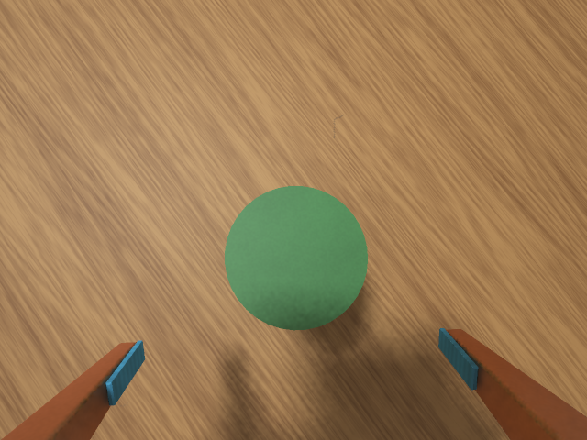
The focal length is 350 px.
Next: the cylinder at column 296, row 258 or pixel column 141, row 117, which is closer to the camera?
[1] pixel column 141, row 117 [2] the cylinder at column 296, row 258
2
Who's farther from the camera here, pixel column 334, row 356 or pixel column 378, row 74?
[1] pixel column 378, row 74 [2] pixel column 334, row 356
1
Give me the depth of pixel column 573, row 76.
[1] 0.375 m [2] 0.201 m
2
